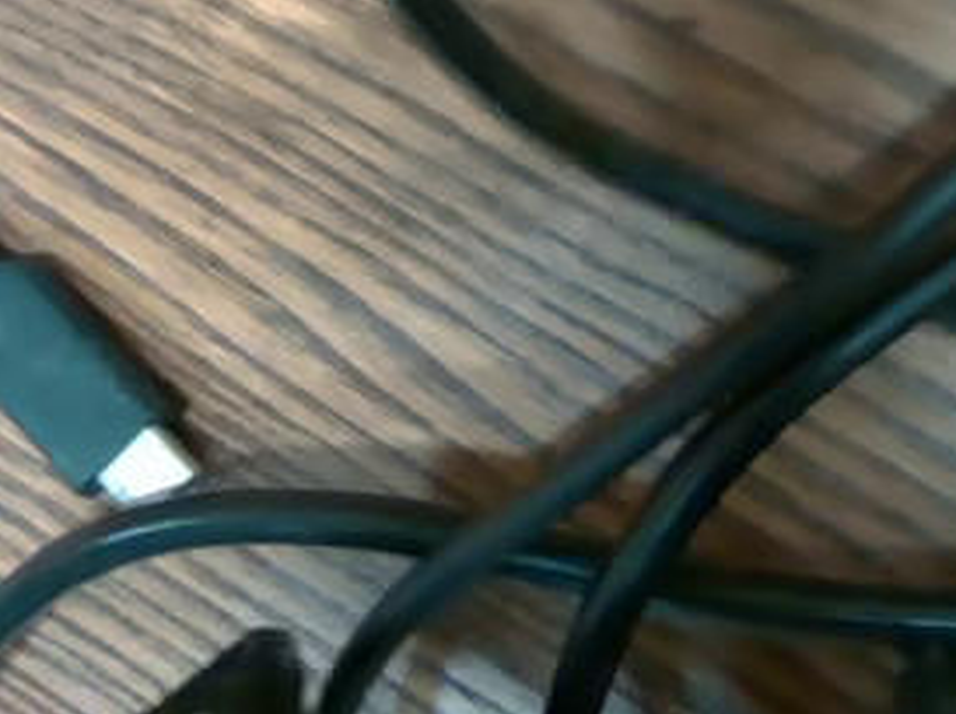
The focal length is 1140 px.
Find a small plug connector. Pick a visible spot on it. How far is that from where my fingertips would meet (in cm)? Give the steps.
Where the fingertips would meet: pixel (605, 694), depth ~ 9.5 cm
Small plug connector: pixel (40, 348), depth ~ 11.5 cm
Forward = object depth - fingertip depth = 11.5 - 9.5 = 2.0 cm
Right of the fingertips ~ -5.8 cm
Down from the fingertips ~ -2.8 cm
Distance = sqrt(forward**2 + right**2 + down**2) = sqrt(2.0**2 + (-5.8)**2 + (-2.8)**2) = 6.7 cm
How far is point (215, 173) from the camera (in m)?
0.115
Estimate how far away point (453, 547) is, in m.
0.107
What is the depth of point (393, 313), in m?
0.111
